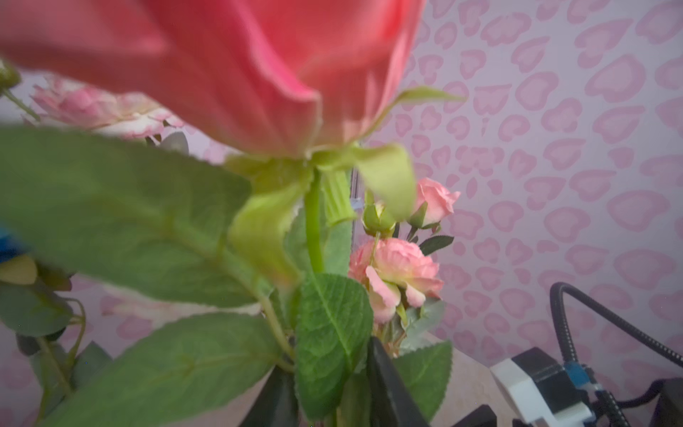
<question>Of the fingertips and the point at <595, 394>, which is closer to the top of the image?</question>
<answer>The fingertips are nearer the top of the image than the point at <595, 394>.</answer>
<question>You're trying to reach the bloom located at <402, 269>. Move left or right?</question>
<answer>Right.</answer>
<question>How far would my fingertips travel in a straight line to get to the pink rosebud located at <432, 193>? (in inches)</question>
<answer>roughly 9.2 inches</answer>
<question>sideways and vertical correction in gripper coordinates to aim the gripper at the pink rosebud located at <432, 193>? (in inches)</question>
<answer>It's 4.6 inches to the right and 0.8 inches down in the gripper's frame.</answer>
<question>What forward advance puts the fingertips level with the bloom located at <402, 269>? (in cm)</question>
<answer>The bloom located at <402, 269> is 6.8 centimetres ahead.</answer>
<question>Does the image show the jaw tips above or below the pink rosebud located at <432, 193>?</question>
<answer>The jaw tips appear below the pink rosebud located at <432, 193> in the image.</answer>
